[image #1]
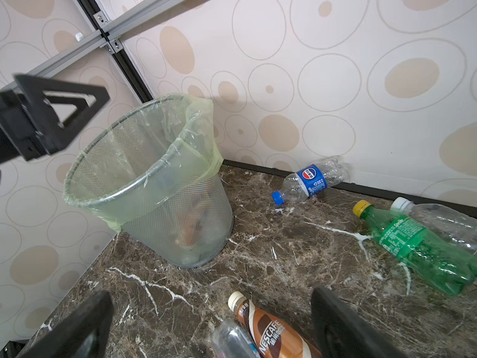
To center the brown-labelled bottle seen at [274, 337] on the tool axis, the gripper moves 0.091 m right and 0.231 m down.
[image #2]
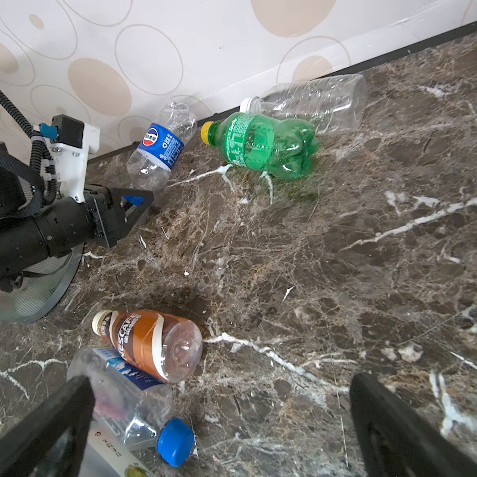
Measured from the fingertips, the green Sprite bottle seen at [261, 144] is 0.258 m away.
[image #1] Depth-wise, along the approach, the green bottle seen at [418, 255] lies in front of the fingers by 0.155 m.
